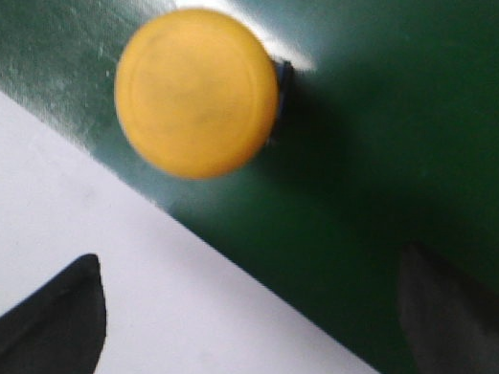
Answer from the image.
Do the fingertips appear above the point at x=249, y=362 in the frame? yes
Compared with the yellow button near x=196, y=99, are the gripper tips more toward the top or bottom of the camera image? bottom
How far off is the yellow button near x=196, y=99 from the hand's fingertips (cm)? 4.9 centimeters
